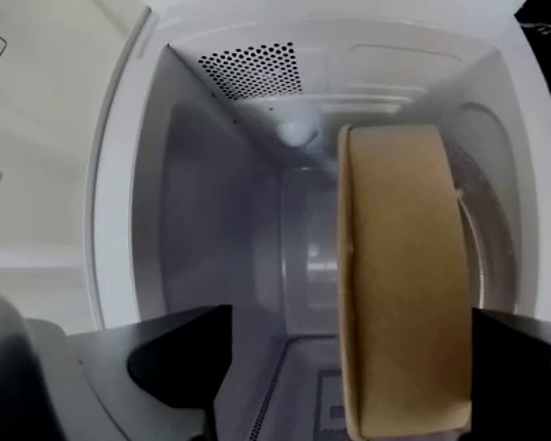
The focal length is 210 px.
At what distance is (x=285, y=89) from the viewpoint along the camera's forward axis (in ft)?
0.420

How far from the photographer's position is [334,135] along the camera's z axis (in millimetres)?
192

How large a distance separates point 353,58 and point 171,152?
0.365ft

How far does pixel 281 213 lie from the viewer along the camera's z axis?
33.3 centimetres

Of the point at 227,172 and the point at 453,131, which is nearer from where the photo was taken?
the point at 453,131

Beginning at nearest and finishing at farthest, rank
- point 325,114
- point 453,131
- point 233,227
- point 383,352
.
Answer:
point 383,352
point 453,131
point 325,114
point 233,227

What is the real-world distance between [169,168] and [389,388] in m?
0.149

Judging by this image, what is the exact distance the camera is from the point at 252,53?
9.9 centimetres

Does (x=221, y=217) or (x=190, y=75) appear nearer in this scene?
(x=190, y=75)

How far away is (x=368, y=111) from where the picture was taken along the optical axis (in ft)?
0.458

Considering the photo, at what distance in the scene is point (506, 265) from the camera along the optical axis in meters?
0.060

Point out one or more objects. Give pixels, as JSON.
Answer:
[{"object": "open microwave", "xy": [311, 4]}, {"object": "food container", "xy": [404, 277]}]

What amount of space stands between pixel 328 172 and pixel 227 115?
7.80 inches

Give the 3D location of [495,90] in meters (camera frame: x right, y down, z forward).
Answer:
(0.108, -0.070, 0.055)

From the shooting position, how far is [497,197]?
0.067 m

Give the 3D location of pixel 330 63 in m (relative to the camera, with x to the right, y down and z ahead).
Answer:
(0.026, -0.090, 0.097)

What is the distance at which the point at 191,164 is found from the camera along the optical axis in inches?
5.06

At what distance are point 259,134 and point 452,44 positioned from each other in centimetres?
17.5
